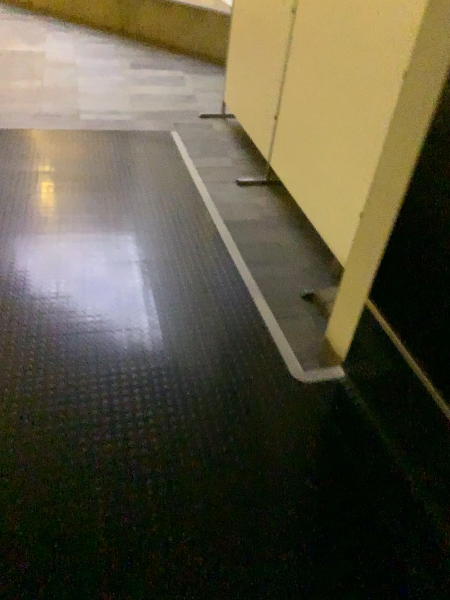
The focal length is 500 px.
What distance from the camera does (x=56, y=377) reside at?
1714mm

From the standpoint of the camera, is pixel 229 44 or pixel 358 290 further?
pixel 229 44

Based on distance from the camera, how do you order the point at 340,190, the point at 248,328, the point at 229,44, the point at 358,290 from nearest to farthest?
the point at 358,290 → the point at 248,328 → the point at 340,190 → the point at 229,44

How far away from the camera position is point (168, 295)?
2160 mm

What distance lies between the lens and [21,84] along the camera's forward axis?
166 inches

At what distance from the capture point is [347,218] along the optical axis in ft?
7.83

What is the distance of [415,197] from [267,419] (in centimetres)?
83

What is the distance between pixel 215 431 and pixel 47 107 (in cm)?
338

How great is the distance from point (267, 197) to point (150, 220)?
0.95 meters

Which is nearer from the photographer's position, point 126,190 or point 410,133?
point 410,133

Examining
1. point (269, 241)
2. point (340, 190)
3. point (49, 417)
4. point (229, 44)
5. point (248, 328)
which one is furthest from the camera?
point (229, 44)

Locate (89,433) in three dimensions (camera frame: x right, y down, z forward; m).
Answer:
(-0.42, 0.43, 1.54)

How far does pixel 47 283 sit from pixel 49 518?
1.10 metres

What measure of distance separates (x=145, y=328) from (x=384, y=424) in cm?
94

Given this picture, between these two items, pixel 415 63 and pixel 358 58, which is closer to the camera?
pixel 415 63

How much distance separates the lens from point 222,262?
2.42 meters

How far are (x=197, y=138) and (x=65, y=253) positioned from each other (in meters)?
1.96

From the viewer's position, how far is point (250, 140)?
3.81 meters

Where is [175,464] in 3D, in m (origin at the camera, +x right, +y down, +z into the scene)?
(-0.14, 0.51, 1.49)

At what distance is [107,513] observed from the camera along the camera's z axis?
1.34 meters

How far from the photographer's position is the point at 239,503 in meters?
1.40

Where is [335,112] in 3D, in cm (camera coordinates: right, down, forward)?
(54, -89, 245)

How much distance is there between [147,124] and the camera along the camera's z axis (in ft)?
13.1
